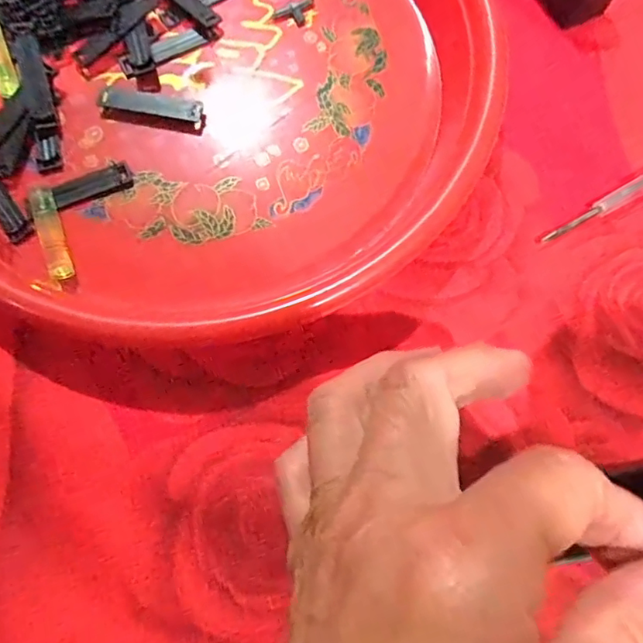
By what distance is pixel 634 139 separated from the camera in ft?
0.81

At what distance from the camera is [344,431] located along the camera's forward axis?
0.15 m

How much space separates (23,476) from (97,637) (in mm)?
63

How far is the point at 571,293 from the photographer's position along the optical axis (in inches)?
8.68

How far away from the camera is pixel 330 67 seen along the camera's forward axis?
9.69 inches

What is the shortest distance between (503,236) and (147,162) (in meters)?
0.16

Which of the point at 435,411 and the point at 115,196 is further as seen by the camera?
the point at 115,196

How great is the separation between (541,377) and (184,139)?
178 mm

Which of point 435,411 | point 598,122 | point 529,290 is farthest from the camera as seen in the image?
point 598,122

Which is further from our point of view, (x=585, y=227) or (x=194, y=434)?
(x=585, y=227)

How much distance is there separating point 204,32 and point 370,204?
0.374 ft

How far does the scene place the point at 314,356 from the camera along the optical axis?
207mm

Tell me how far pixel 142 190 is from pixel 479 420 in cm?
16.6

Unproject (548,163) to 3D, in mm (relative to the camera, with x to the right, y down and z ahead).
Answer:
(99, -69, 239)

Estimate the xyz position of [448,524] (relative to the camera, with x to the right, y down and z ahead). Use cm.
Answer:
(2.5, 4.1, 10.9)

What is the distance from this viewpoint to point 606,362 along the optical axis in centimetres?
21.3

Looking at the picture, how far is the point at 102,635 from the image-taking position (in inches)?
7.09

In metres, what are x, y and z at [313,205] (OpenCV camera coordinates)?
(-0.004, -0.049, 0.228)

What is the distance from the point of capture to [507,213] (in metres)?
0.23

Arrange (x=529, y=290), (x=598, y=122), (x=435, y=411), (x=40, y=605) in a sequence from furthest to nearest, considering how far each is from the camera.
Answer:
(x=598, y=122), (x=529, y=290), (x=40, y=605), (x=435, y=411)

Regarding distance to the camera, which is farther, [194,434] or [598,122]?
[598,122]

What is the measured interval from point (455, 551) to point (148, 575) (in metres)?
0.13

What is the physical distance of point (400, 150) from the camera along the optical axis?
237 mm
